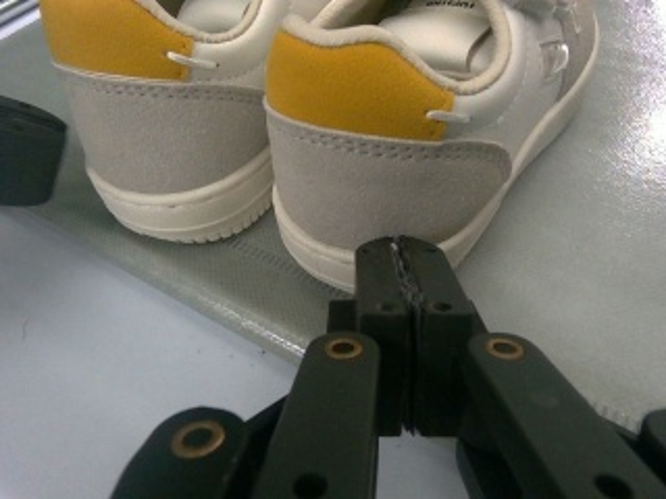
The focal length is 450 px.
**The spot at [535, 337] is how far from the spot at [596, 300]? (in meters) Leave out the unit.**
0.02

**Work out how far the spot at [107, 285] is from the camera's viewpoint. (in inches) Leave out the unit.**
6

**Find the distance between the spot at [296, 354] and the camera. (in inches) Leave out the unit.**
5

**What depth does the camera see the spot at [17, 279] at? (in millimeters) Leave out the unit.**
151

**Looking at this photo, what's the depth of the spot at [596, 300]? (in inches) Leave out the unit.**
5

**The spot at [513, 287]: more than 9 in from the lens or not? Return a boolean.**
false

